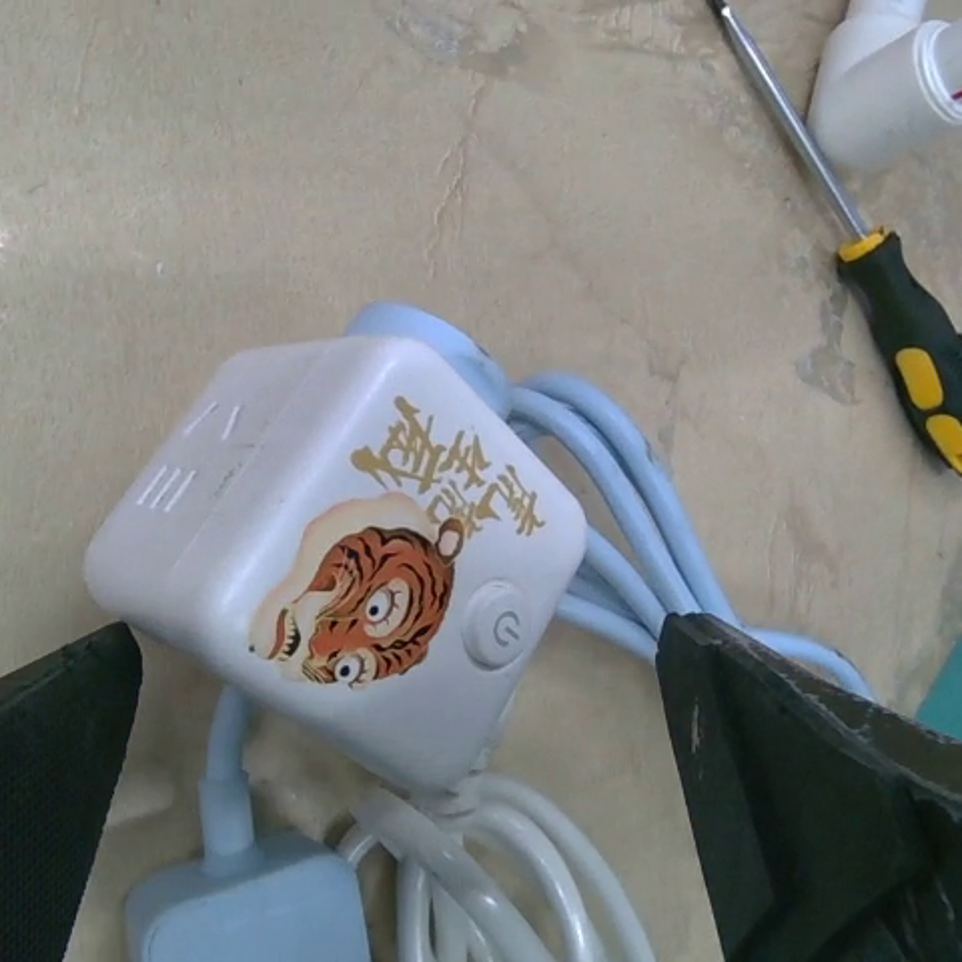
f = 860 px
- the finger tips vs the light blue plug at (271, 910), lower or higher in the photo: higher
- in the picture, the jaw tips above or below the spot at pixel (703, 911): above
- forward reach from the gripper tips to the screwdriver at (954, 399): 140 millimetres
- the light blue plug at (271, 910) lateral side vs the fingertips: left
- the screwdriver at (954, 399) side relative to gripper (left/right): right
